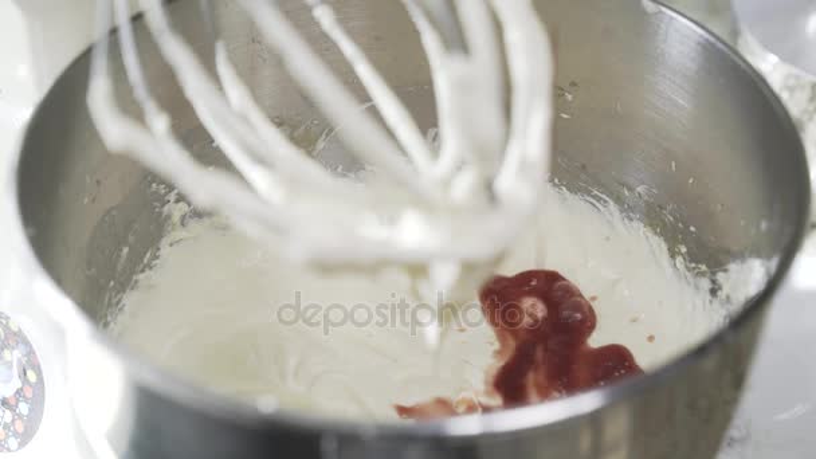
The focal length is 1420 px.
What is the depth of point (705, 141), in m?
0.393
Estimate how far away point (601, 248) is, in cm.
44.0
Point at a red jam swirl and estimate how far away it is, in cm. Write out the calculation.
Pixel: (537, 345)
Opposite edges: (397, 412), (596, 318)
Span in the image = √((596 − 397)² + (412 − 318)²) = 220 px
Real span ≈ 6.3 cm
Distance = focal length × real span / span in the image = 1420 × 6.3 / 220 = 40.7 cm
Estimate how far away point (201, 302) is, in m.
0.427
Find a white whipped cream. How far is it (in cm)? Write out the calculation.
Pixel: (391, 361)
Opposite edges: (117, 334), (761, 281)
Span in the image = √((761 − 117)² + (334 − 281)²) = 646 px
Real span ≈ 19.0 cm
Distance = focal length × real span / span in the image = 1420 × 19.0 / 646 = 41.8 cm
